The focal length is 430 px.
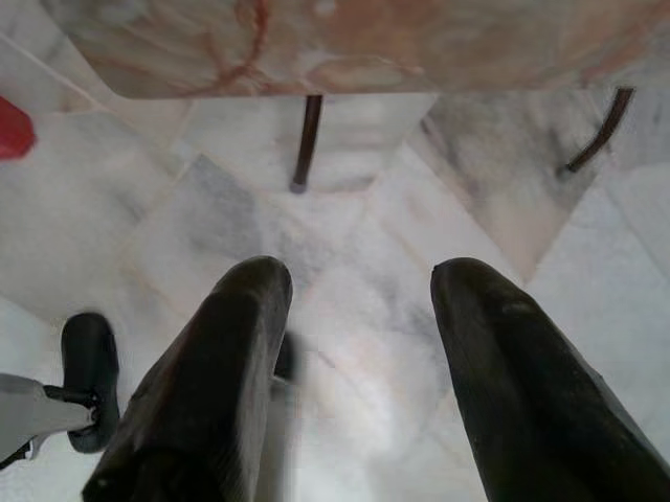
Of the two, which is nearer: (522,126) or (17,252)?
(17,252)

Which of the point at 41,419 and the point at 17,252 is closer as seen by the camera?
the point at 41,419

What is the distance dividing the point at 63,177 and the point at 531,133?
776 mm

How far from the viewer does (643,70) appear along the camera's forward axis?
0.452 m

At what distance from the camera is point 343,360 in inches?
26.66

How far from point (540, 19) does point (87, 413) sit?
604 millimetres

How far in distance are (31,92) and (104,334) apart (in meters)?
0.386

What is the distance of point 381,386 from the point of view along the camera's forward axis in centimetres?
68.2

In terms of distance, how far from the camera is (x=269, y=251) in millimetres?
674

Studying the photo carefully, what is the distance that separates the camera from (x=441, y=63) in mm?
394

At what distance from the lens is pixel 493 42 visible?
1.201 feet

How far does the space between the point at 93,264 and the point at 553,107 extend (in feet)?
2.676

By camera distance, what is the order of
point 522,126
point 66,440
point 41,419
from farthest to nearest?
1. point 522,126
2. point 66,440
3. point 41,419

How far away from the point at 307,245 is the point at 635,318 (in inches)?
23.93

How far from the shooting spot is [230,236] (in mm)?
669

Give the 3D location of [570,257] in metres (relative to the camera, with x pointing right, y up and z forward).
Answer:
(0.418, -0.022, 0.747)

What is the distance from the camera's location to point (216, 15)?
0.299 metres

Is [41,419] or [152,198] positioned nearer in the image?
[41,419]

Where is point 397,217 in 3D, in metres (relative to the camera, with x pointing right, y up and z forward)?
(0.105, 0.047, 0.705)

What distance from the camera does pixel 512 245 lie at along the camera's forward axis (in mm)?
731

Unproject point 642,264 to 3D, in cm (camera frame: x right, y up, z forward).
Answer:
(56.2, -3.5, 76.7)

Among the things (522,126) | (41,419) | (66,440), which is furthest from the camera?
(522,126)

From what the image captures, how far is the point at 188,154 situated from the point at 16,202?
0.261 metres
